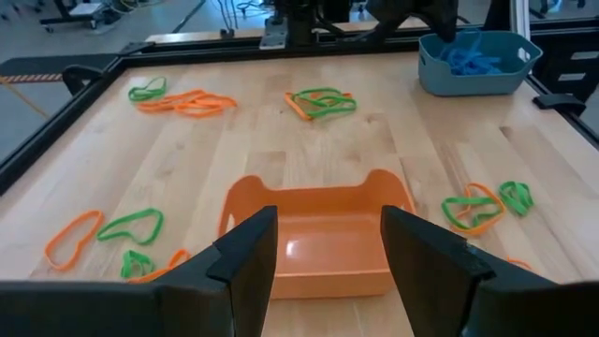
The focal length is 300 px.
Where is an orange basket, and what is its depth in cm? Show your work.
Pixel: (331, 260)
Edges: (315, 188), (320, 297)
Span in the image = √((320 - 315)² + (297 - 188)²) = 109 px
Physical span ≈ 9.9 cm
Distance = focal length · physical span / span in the image = 300 · 9.9 / 109 = 27.2 cm
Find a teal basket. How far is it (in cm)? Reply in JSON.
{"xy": [502, 43], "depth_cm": 47.5}
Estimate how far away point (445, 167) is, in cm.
35.1
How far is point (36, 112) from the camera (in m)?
2.225
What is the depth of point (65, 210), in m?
0.344
